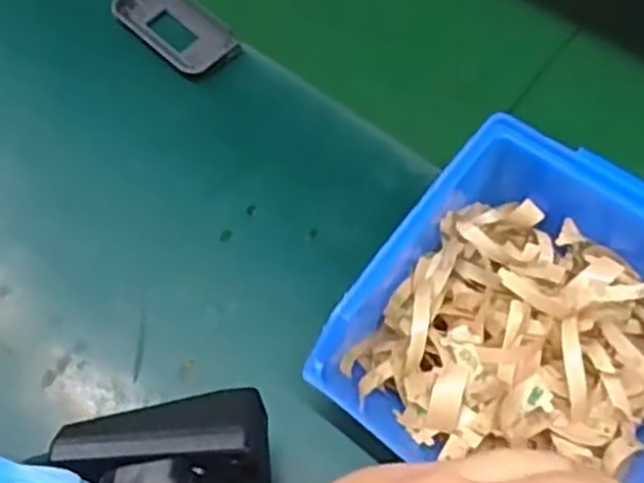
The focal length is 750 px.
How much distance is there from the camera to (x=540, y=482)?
21.8cm

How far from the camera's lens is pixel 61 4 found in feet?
1.332

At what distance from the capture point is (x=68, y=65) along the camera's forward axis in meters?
0.395

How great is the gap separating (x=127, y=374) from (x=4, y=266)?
0.083 meters

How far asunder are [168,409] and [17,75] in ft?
0.751

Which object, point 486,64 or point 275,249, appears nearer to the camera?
point 275,249

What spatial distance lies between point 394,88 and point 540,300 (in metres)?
0.158

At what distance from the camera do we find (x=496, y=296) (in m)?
0.307

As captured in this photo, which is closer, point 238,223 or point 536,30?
point 238,223

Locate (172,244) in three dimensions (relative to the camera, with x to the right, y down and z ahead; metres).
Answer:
(-0.071, 0.001, 0.350)

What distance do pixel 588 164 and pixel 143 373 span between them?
0.204 m

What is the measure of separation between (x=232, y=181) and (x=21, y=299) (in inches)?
4.47

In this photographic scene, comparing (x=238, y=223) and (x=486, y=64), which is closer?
(x=238, y=223)

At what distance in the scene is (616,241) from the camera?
32.8 cm

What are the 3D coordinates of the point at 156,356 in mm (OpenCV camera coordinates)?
(-73, 50, 327)

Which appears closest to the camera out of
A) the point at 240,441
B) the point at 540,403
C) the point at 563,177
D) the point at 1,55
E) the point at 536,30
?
the point at 240,441

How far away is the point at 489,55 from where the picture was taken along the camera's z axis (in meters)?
0.428

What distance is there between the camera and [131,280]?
1.123 ft

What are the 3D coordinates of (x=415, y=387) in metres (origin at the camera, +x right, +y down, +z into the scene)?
(0.035, 0.055, 0.293)

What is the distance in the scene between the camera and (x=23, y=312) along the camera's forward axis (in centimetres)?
33.2

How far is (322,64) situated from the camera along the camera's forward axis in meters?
0.406

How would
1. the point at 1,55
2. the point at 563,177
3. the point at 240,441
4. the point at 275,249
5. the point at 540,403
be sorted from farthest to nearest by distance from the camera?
the point at 1,55 → the point at 275,249 → the point at 563,177 → the point at 540,403 → the point at 240,441
